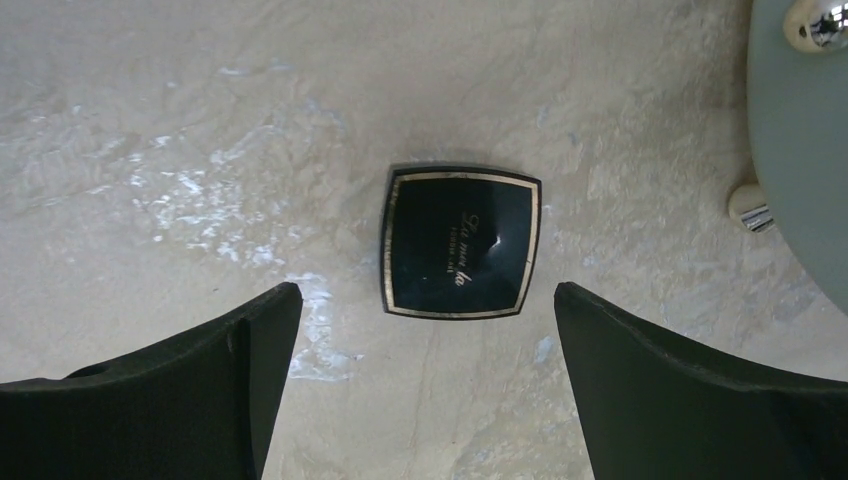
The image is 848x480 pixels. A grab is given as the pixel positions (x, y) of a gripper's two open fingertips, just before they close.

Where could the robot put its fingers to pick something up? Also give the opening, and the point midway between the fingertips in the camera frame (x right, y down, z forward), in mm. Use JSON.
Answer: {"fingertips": [[353, 238], [549, 242]], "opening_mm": 89, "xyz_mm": [10, -3, 194]}

